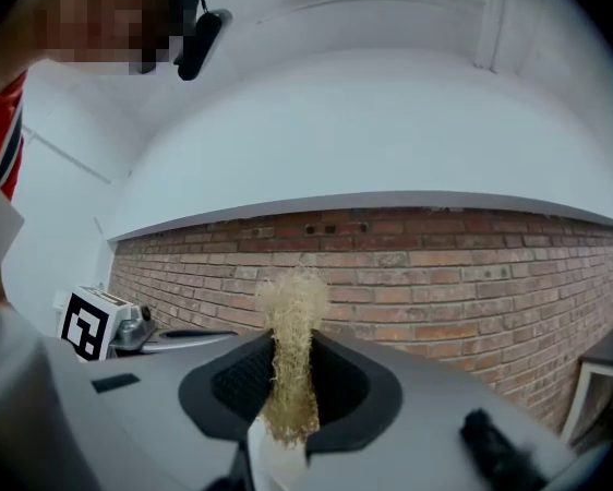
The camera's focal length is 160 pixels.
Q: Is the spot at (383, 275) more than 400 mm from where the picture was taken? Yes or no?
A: yes
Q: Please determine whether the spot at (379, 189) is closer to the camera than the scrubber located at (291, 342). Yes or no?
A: no
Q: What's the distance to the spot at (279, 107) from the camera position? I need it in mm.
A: 770
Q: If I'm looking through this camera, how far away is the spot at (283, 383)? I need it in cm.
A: 9.1
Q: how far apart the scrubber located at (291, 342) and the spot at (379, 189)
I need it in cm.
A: 48.8
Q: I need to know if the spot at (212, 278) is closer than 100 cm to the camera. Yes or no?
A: yes
